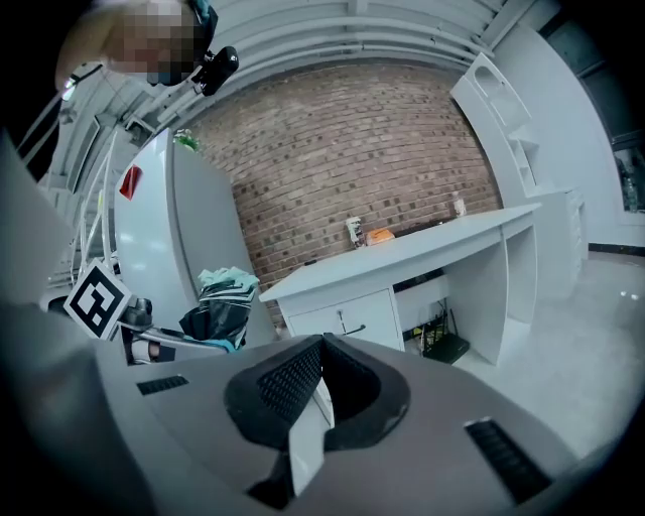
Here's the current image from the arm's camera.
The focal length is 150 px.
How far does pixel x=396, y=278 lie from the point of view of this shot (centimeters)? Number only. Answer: 41.7
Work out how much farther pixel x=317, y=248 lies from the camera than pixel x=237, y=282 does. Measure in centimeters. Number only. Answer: 75.7
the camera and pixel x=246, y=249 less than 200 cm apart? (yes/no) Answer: Yes.
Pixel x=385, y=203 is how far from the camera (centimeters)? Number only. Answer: 91.2
